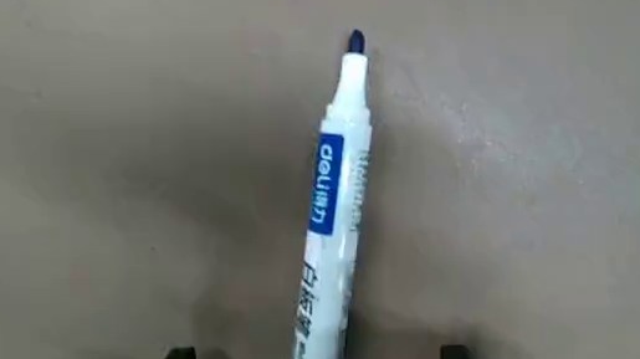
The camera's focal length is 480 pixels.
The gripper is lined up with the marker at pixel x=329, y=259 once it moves 0.00 metres to the right and 0.04 metres up.
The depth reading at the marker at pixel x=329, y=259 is 0.14 metres.
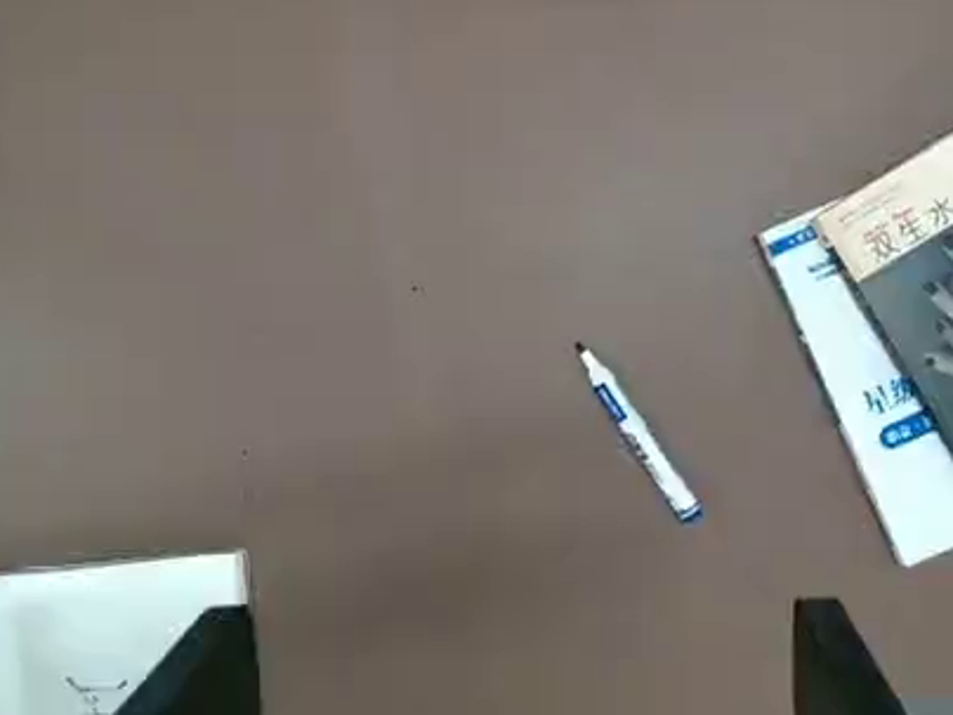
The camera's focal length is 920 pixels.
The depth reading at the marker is 0.60 metres.
